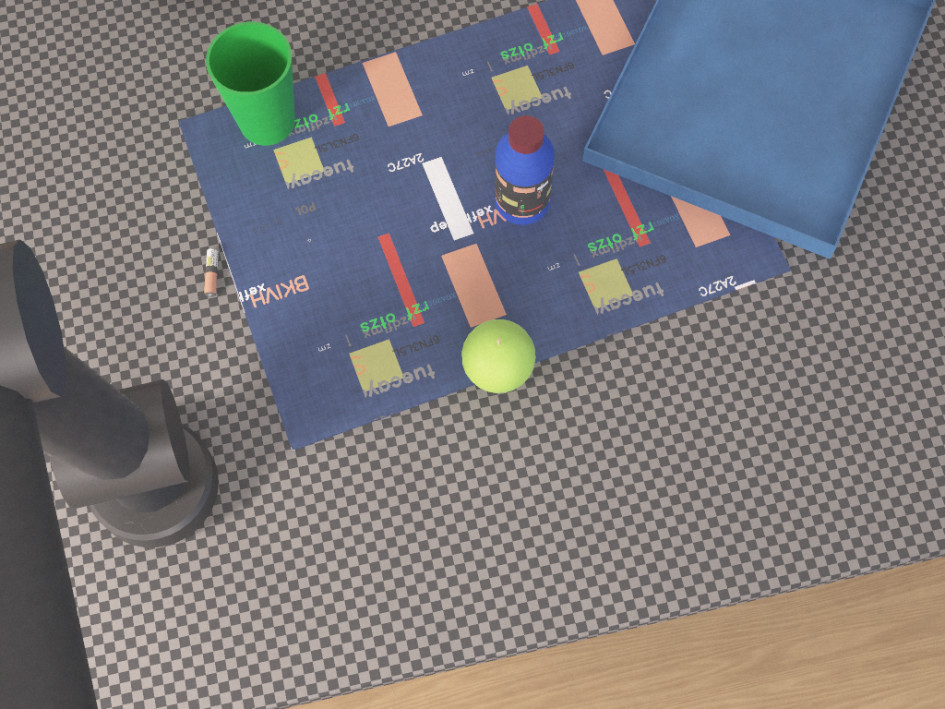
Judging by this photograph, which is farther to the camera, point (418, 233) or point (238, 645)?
point (418, 233)

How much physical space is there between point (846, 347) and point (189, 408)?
1.923ft

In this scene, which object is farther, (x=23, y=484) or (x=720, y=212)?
(x=720, y=212)

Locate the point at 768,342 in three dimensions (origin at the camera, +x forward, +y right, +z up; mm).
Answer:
(1197, 265, 11)

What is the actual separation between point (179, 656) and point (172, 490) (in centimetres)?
13.7

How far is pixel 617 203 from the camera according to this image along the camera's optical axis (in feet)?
4.085

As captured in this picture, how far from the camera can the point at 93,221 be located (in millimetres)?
1245

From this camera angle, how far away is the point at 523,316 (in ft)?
3.955

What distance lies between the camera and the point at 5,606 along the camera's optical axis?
61.8 cm

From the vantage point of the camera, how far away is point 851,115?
1273 mm

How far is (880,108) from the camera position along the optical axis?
127.5cm

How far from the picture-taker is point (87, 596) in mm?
1121

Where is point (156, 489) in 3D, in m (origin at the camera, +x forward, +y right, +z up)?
(1.068, -0.252, -0.108)

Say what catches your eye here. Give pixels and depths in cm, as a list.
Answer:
- bottle (523, 172): 115.1 cm

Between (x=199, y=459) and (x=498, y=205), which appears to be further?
(x=498, y=205)

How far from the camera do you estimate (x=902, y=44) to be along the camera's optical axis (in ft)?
4.267

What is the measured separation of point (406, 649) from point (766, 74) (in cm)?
64.2

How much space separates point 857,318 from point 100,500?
0.673m
